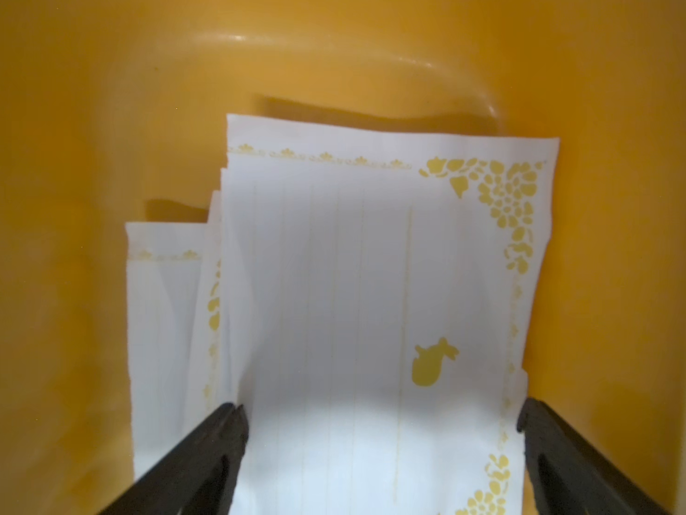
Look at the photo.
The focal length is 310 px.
does the gripper's pointing line pass within 3 centimeters of the stationery paper at <386, 235> Answer: No
Looking down the gripper's axis, how far ahead of the tips is the stationery paper at <386, 235> (cm)? Just the number. Answer: 2.2
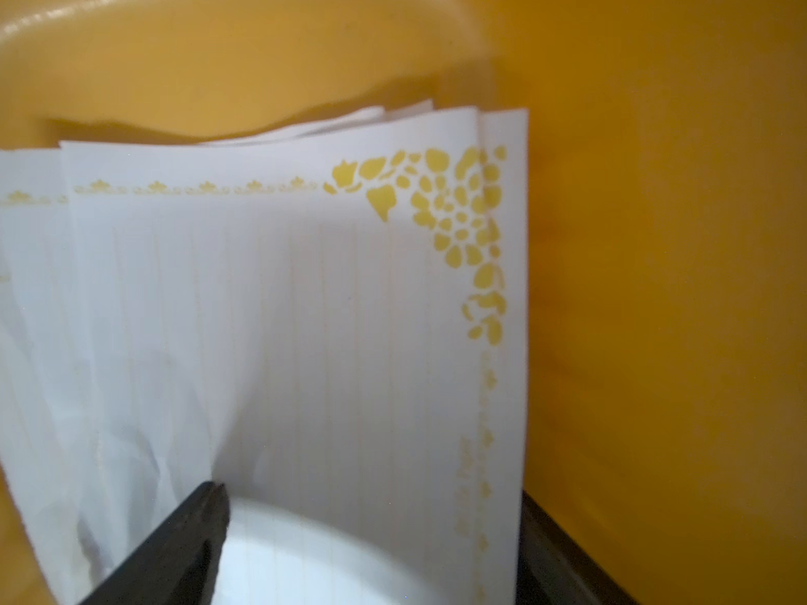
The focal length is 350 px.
Looking down the gripper's axis, how far ahead of the tips is the stationery paper at <303, 278> (cm)? Just the number. Answer: 1.6
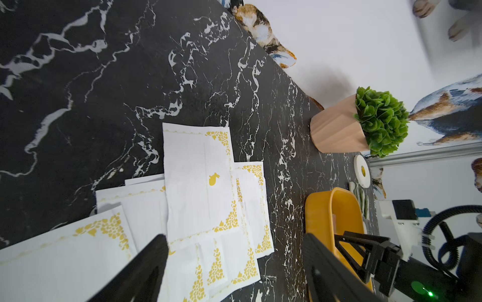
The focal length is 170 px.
Looking down the gripper's axis, how far ahead of the tips is the stationery paper at <198, 150> (cm)? Just the number. Answer: 14.6
